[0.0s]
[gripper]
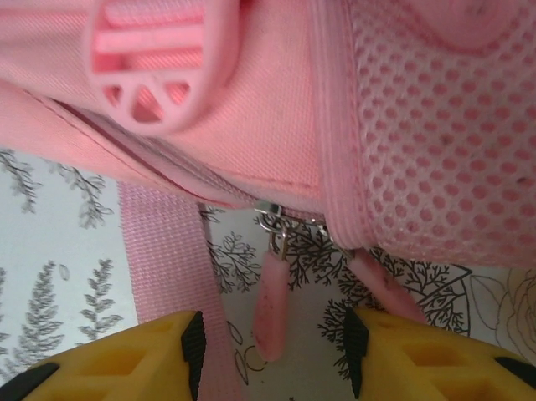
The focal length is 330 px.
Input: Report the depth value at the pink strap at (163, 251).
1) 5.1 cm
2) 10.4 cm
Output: 2
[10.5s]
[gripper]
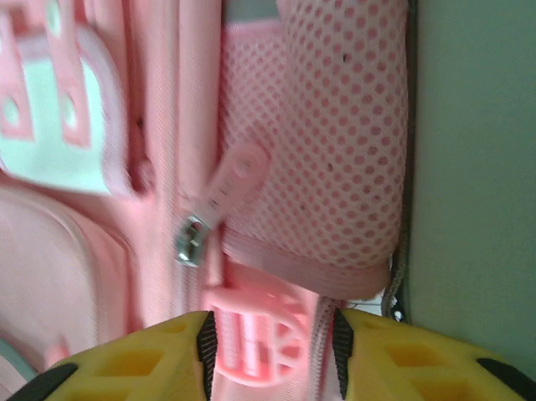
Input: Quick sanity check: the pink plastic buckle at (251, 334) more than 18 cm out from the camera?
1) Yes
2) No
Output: 2
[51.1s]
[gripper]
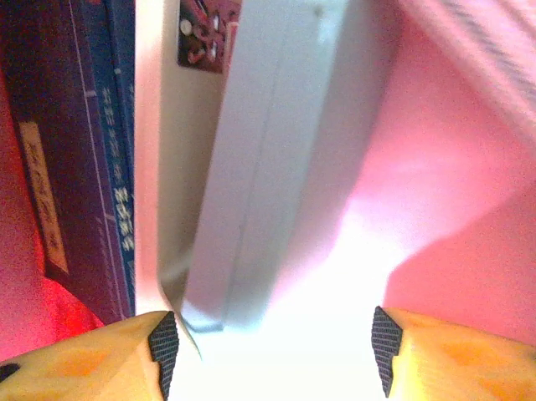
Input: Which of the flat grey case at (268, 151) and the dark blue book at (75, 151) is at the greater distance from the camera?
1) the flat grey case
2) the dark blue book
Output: 2
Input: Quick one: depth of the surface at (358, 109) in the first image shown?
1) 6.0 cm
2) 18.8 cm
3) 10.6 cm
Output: 1
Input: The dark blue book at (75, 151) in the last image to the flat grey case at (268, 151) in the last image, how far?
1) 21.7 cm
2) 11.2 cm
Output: 2
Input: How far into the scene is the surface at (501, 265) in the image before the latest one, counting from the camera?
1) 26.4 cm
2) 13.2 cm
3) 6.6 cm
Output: 3
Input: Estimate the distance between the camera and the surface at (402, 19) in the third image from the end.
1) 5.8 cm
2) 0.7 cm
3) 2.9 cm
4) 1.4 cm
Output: 1
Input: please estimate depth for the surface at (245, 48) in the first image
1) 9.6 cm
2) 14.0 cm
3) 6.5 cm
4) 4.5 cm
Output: 3
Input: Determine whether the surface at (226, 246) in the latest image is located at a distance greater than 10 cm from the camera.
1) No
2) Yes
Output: 1
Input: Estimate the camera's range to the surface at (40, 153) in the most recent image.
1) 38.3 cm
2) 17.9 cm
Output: 2
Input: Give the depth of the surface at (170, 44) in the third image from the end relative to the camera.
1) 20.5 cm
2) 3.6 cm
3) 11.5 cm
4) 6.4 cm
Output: 4
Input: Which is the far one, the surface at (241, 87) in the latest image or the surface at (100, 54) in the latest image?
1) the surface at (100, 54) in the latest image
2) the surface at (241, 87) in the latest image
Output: 1
